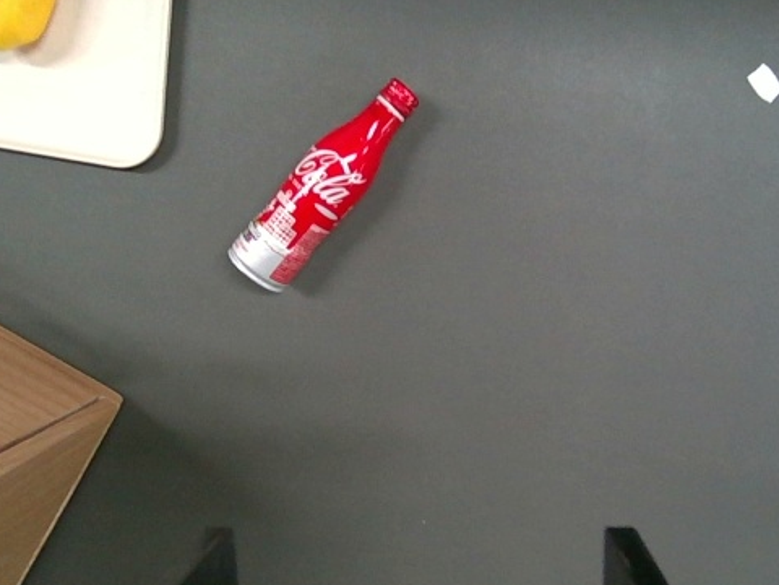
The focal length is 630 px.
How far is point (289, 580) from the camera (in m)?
0.582
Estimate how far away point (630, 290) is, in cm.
53.5
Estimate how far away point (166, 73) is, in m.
0.497
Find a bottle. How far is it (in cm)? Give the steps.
Position in the image: (331, 177)
Opposite edges: (250, 277), (407, 86)
Apparent size = √((407 - 250)² + (277 - 86)²) = 247 px
Real size ≈ 18.7 cm
Depth = focal length · real size / apparent size = 630 · 18.7 / 247 = 47.7 cm
